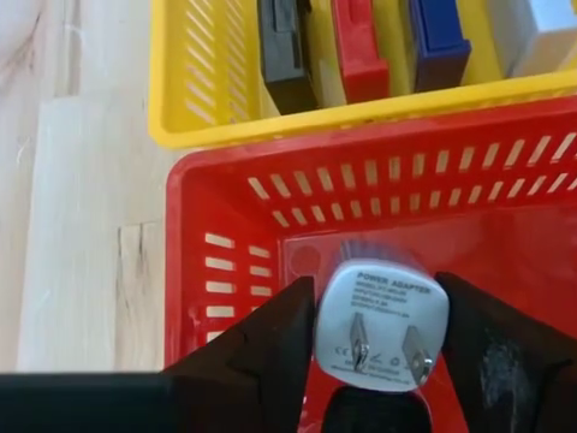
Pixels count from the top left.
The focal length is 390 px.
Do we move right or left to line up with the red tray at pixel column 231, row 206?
Pretty sure it's left.

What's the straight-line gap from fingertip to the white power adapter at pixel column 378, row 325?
Around 0.6in, I'd say.

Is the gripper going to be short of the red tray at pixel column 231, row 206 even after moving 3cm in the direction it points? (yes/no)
no

